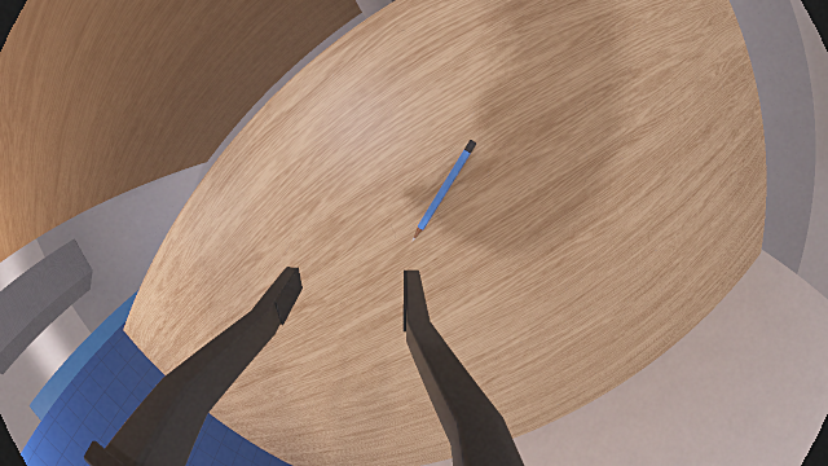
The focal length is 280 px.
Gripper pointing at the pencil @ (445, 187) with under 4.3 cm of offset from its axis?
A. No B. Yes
A. No
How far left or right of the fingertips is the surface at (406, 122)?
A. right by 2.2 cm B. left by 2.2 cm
A. right by 2.2 cm
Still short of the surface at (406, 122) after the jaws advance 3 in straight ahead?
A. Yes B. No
A. Yes
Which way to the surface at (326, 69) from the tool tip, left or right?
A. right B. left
B. left
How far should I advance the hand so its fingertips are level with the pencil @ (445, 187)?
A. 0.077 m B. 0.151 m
B. 0.151 m
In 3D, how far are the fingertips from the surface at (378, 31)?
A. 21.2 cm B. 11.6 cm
A. 21.2 cm
